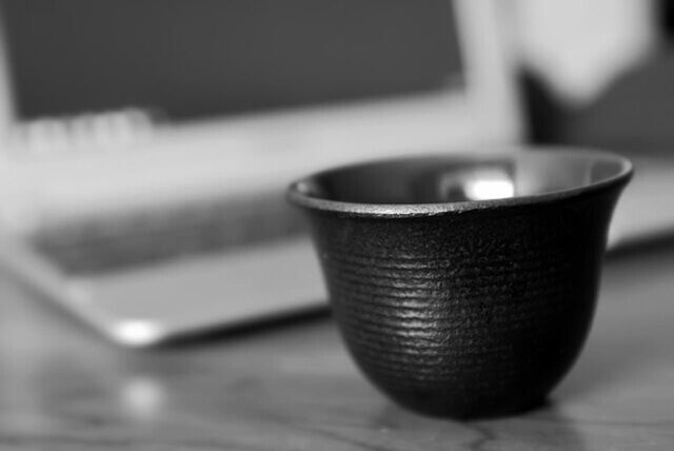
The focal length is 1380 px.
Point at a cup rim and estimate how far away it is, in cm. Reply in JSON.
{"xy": [463, 204], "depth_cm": 32.6}
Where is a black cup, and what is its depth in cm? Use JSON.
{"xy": [466, 270], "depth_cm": 33.5}
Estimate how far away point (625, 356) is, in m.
0.408
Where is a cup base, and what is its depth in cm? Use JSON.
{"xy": [467, 408], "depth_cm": 35.5}
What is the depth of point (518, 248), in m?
0.334
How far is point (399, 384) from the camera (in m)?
0.357
